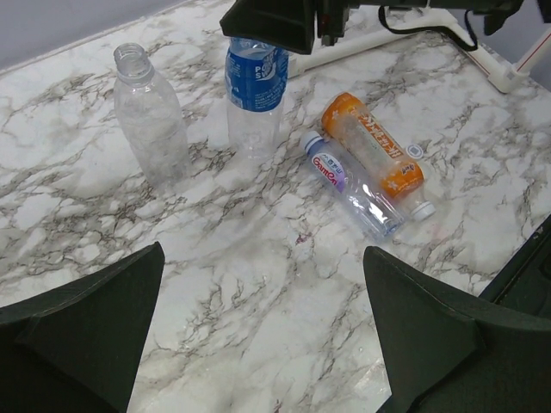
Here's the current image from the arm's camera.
(1) The spot at (x=435, y=216) or the spot at (x=33, y=396): which one is nearer the camera?
Solution: The spot at (x=33, y=396)
(2) closer to camera: the spot at (x=45, y=76) or the spot at (x=132, y=243)?
Solution: The spot at (x=132, y=243)
(3) How do the spot at (x=299, y=28) and the spot at (x=19, y=95) compare, which is closer to the camera?
Solution: The spot at (x=299, y=28)
(4) How far do you reckon the spot at (x=496, y=178) is from the spot at (x=435, y=216)?
Solution: About 14.1 centimetres
(5) how far away is the spot at (x=496, y=178) from the camera in this shot
Solution: About 53.8 centimetres
(6) Can you estimate how far the spot at (x=299, y=28) is from the spot at (x=45, y=76)?
Solution: About 48.4 centimetres
(7) Checking: how far is the spot at (x=19, y=95) from the spot at (x=132, y=243)?
Solution: About 31.1 centimetres
